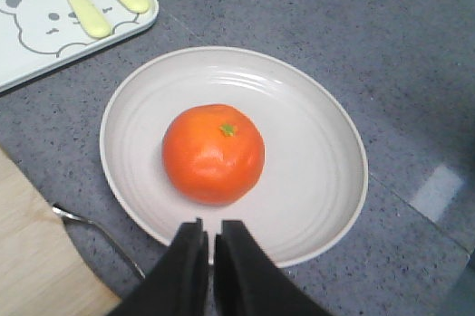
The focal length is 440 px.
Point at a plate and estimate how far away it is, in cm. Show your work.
Location: (311, 195)
Edge pixels: (100, 125), (367, 179)
Size in the image = sqrt((367 - 100)**2 + (179 - 125)**2) = 272 px
True size ~ 19.8 cm
Depth = focal length * true size / size in the image = 440 * 19.8 / 272 = 32.0 cm
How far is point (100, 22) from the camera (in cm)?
39.9
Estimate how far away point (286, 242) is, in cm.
31.4
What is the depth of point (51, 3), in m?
0.41
